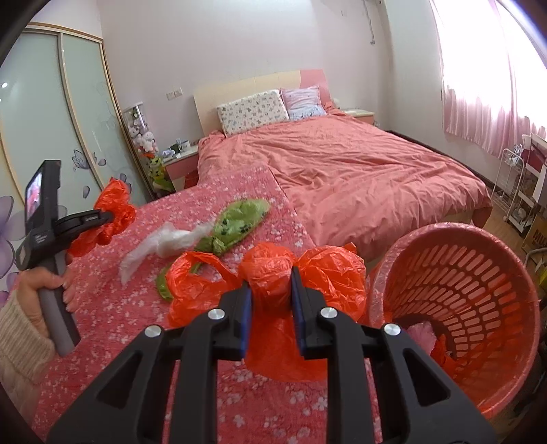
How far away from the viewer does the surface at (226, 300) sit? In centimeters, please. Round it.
I'd estimate 9 centimeters.

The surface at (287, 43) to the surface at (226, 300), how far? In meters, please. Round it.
Around 2.63 meters, point to point.

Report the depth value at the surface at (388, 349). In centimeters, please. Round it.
It's 5 centimeters away.

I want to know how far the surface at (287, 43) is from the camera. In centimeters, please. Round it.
Close to 172 centimeters.

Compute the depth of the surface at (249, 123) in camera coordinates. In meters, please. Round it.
1.89 meters from the camera.

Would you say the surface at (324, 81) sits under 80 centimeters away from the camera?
no

